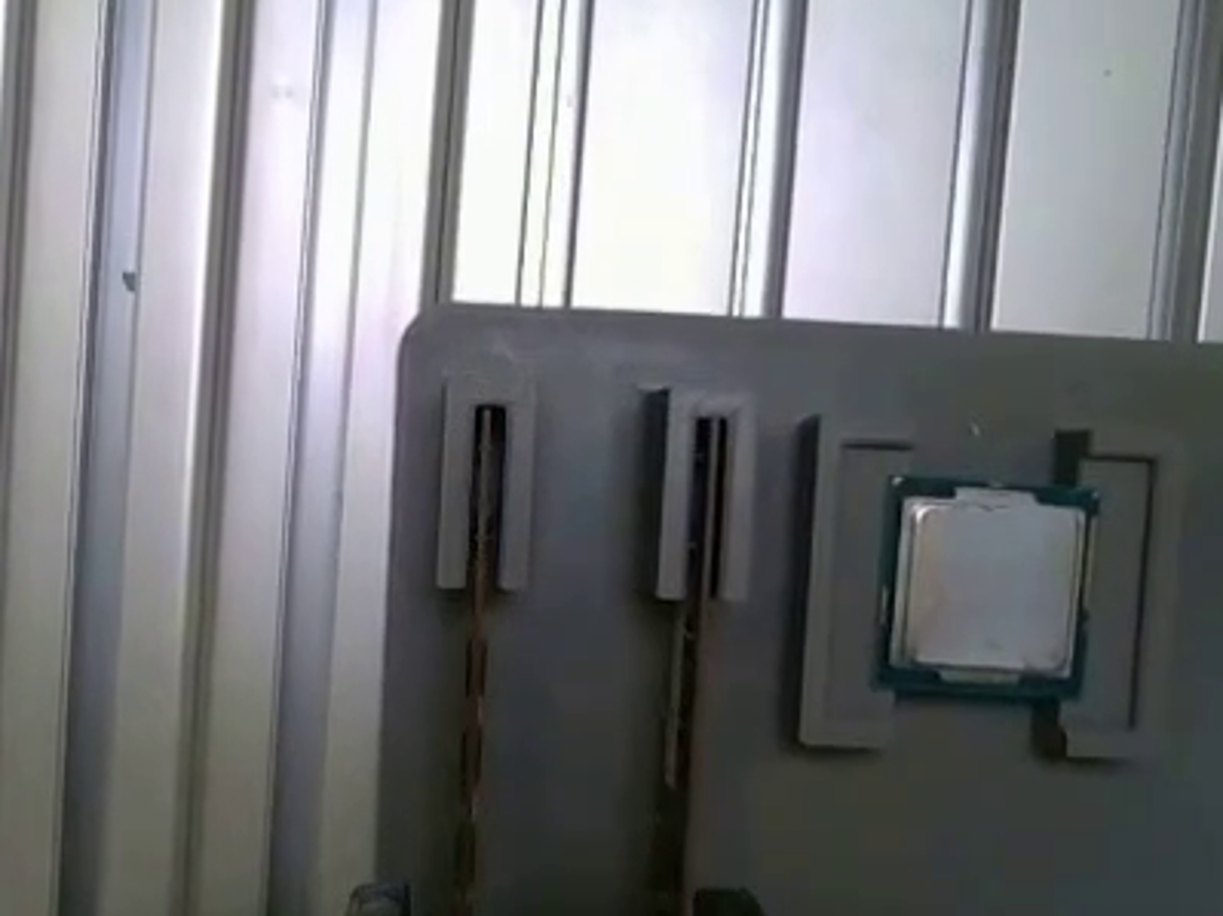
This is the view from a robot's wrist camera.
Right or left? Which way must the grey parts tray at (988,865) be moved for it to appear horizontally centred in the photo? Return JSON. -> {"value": "left"}
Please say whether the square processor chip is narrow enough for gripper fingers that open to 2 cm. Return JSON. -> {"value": false}
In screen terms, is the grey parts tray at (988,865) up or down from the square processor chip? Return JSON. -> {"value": "down"}
